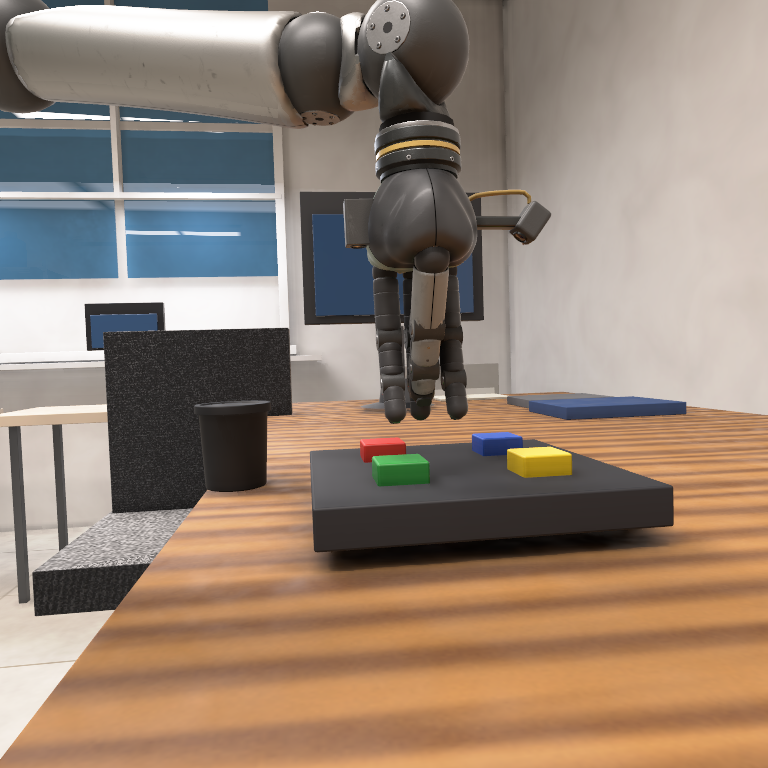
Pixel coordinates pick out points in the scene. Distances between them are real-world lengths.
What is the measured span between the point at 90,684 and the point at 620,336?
7.747 ft

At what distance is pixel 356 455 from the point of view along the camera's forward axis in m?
0.56

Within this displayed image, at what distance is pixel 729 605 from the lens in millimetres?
302

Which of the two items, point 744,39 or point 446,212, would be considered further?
point 744,39

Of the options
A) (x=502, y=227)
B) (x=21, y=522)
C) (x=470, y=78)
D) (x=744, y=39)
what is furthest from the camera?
(x=470, y=78)

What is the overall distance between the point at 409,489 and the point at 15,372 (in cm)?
347.8

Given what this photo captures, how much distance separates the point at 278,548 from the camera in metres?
0.42

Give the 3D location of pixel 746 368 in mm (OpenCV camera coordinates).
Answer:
(1030, -44, 1672)

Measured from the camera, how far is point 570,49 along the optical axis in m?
2.66

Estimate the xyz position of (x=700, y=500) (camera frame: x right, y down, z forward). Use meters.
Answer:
(0.277, 0.102, 0.515)

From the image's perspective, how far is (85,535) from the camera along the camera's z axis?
124.7 centimetres

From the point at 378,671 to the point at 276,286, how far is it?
3273mm

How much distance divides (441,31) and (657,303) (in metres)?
1.95

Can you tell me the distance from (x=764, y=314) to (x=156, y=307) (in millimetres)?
2221

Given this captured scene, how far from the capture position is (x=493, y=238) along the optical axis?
3549 mm

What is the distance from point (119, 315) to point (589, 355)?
2.04 m

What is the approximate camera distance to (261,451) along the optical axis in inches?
24.59

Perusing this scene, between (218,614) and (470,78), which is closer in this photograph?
(218,614)

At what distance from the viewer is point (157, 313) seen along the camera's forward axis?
2530 mm

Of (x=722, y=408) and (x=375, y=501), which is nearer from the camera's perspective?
(x=375, y=501)

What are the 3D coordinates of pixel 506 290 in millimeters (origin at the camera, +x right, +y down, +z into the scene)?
(744, -568, 3571)

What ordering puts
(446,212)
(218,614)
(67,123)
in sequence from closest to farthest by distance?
(218,614)
(446,212)
(67,123)

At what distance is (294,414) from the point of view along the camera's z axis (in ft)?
4.91
